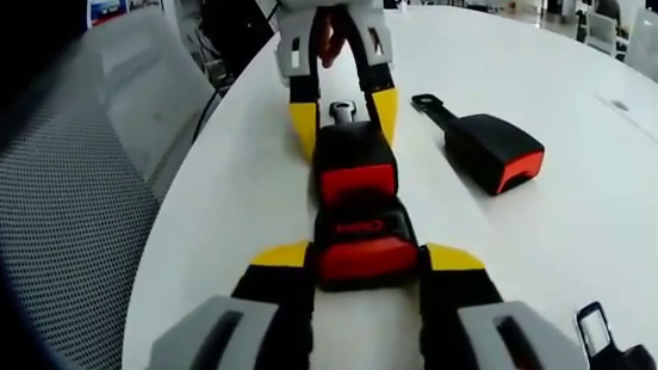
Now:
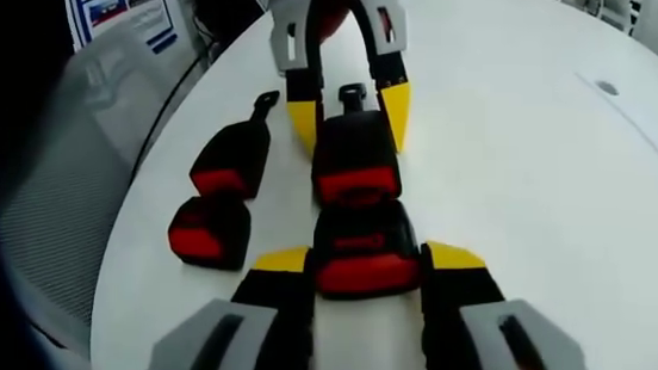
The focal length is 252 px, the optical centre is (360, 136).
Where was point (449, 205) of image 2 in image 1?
[558, 188]
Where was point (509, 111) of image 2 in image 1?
[562, 122]
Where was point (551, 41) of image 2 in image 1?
[564, 68]
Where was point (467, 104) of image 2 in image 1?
[532, 116]
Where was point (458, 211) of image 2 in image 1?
[565, 192]
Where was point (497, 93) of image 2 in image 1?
[548, 109]
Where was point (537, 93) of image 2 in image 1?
[573, 109]
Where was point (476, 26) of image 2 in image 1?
[502, 54]
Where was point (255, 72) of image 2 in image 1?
hidden
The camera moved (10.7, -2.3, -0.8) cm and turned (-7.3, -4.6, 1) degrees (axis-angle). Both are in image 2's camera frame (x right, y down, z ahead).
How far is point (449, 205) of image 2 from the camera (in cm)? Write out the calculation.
Match in image 1: (558, 188)
Lens distortion: too large to triangulate
Estimated depth: about 14.4 cm
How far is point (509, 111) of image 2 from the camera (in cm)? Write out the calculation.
Match in image 1: (562, 122)
Lens distortion: too large to triangulate
Estimated depth: about 20.3 cm
